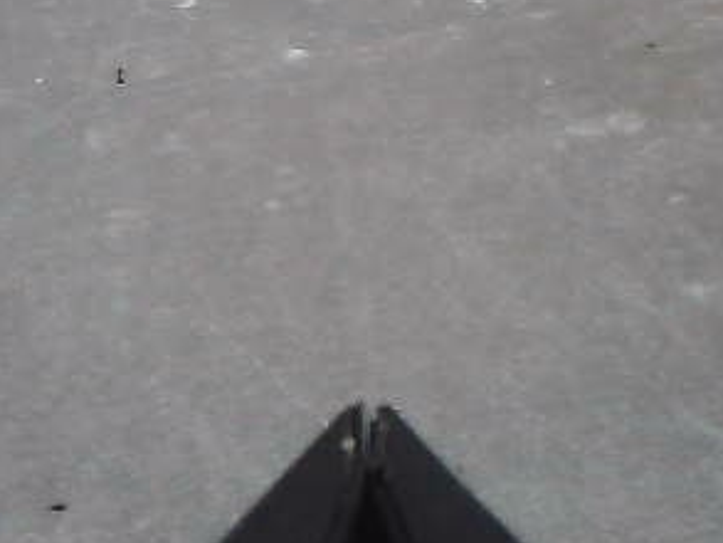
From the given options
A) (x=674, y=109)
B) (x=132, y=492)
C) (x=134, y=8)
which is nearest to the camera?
(x=132, y=492)

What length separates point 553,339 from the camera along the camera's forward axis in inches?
12.90

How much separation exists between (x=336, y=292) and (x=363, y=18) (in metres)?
0.21

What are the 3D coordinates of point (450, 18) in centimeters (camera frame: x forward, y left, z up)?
(52.1, -4.2, 11.9)

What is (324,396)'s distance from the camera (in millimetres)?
310

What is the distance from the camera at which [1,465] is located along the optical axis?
0.29 meters

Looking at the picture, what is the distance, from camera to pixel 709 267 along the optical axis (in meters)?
0.35

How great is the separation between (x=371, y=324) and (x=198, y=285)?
0.06 meters

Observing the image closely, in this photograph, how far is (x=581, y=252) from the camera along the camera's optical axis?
364mm

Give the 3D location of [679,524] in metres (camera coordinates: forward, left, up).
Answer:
(0.271, -0.076, -0.060)

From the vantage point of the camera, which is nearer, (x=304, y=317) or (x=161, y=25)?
(x=304, y=317)

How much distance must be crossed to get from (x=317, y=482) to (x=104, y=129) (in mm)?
351

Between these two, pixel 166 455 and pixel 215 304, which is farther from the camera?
pixel 215 304

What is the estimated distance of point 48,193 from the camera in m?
0.40

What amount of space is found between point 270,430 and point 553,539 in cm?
7.9

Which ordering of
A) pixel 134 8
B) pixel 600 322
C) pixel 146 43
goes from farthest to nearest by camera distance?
pixel 134 8, pixel 146 43, pixel 600 322

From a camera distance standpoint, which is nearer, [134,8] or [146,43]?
[146,43]

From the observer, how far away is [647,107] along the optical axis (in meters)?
0.45

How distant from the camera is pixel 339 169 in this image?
41.1 cm

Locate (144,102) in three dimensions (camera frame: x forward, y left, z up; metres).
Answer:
(0.457, 0.089, 0.069)

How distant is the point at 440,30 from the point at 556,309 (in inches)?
8.31

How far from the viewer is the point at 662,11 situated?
524 millimetres

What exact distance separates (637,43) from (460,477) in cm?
28.0
